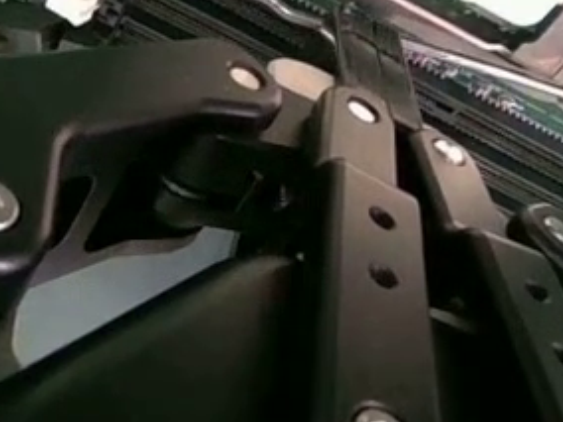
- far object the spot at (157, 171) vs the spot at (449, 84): spot at (449, 84)
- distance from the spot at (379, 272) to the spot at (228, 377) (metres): 0.021
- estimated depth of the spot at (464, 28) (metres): 0.146
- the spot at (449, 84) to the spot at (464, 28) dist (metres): 0.018
